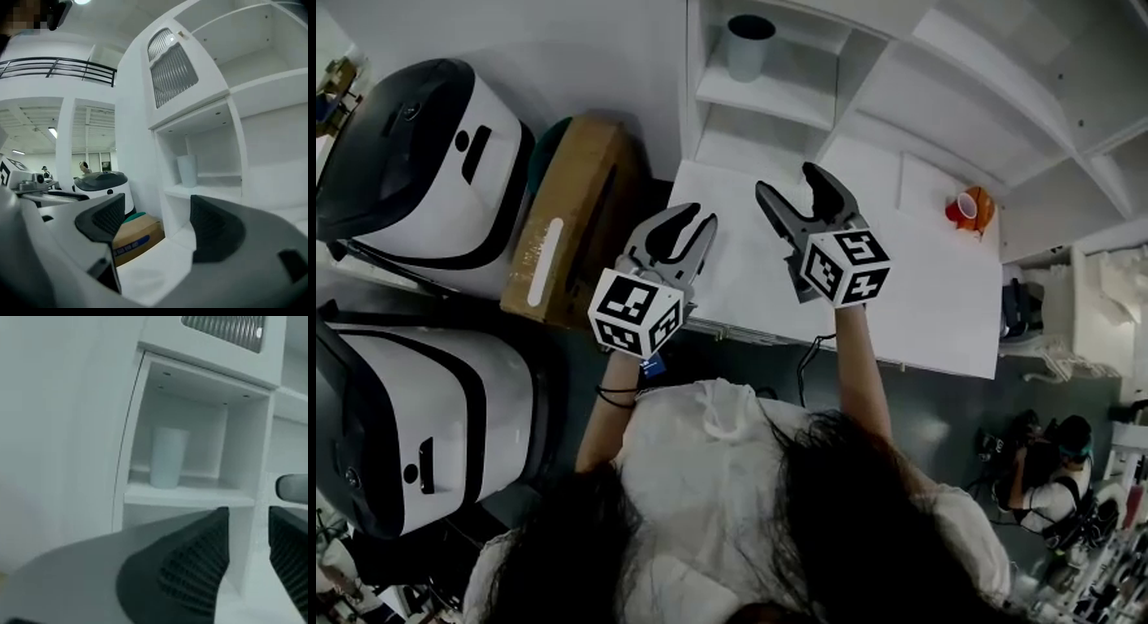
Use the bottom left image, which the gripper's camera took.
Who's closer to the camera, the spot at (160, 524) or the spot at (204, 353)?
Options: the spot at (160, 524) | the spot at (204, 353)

the spot at (160, 524)

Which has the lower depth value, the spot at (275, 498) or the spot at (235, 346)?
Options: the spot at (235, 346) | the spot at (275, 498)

the spot at (235, 346)

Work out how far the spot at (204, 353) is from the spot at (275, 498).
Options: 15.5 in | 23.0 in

23.0 in

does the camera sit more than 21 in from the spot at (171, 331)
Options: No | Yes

No

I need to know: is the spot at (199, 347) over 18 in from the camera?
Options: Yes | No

No

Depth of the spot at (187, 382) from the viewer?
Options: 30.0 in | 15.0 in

15.0 in

